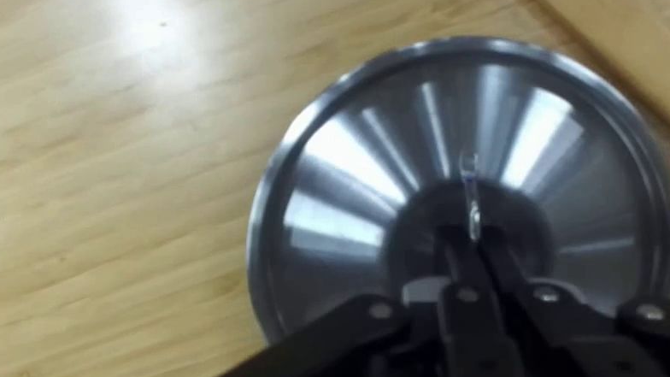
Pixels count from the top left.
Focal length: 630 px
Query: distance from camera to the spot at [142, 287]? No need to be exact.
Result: 19 cm
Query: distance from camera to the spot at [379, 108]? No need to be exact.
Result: 18 cm
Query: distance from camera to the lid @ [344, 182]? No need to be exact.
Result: 18 cm
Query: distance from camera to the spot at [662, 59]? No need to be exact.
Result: 17 cm
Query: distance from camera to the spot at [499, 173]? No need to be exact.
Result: 17 cm
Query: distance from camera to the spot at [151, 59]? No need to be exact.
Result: 19 cm
